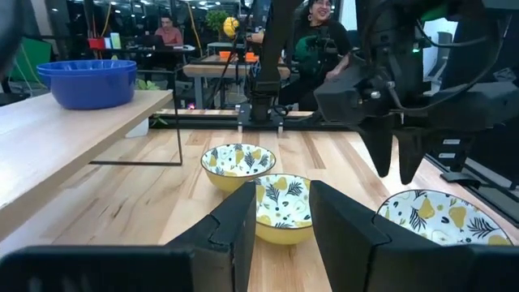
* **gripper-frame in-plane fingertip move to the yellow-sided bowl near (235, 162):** Left by 58mm, down by 134mm.
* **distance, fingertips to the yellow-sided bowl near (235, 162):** 377mm.
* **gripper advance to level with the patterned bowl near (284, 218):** 216mm.
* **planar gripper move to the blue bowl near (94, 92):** Left by 225mm, up by 9mm.
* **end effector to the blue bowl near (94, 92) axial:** 242mm.
